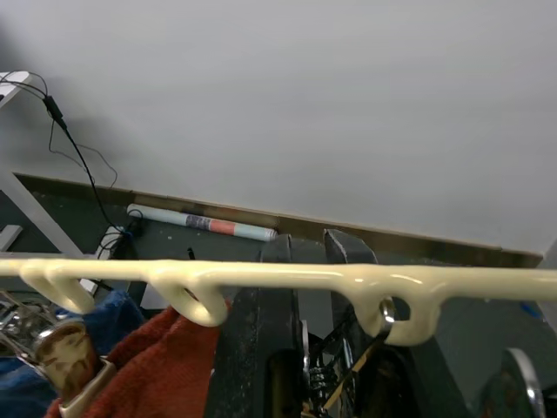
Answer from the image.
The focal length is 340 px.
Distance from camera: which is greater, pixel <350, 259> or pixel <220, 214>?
Pixel <220, 214>.
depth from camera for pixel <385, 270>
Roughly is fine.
Roughly 69 mm.
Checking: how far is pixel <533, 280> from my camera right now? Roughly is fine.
Roughly 67 mm.
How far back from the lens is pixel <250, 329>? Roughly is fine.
Roughly 61 mm.
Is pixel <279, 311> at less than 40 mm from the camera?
No.
